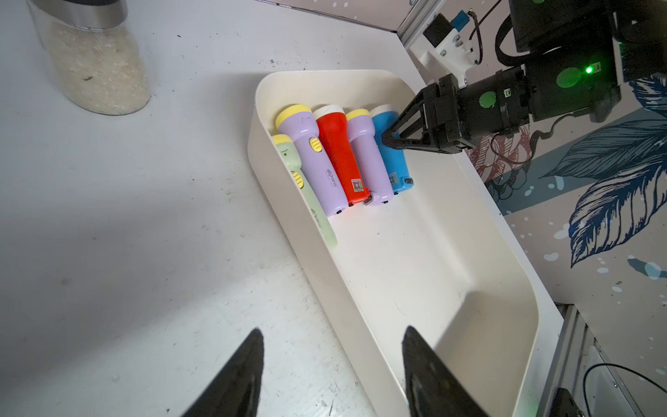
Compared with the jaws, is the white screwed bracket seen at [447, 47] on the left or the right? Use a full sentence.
The white screwed bracket seen at [447, 47] lies to the gripper's right.
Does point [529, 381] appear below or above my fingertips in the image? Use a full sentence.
Point [529, 381] appears below the fingertips in the image.
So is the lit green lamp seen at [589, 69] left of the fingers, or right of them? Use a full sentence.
To center on the lit green lamp seen at [589, 69], the arm must translate right.
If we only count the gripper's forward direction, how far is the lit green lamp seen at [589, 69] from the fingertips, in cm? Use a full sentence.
The forward distance from the fingertips along the gripper's pointing direction to the lit green lamp seen at [589, 69] is 15.5cm.
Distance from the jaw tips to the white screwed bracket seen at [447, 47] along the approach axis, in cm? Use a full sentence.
Moving straight along its axis, the tool tip reaches the level of the white screwed bracket seen at [447, 47] after 25.7cm.
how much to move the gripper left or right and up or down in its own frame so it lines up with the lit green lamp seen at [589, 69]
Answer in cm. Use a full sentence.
The sideways and vertical offset from the gripper's axis to the lit green lamp seen at [589, 69] is 21.2cm to the right and 9.4cm up.
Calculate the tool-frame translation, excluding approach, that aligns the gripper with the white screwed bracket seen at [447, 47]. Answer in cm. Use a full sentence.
To center the white screwed bracket seen at [447, 47] on the tool axis, the gripper moves 13.4cm to the right and 11.7cm up.
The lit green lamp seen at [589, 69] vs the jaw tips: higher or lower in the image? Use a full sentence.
In the image, the lit green lamp seen at [589, 69] appears higher than the jaw tips.
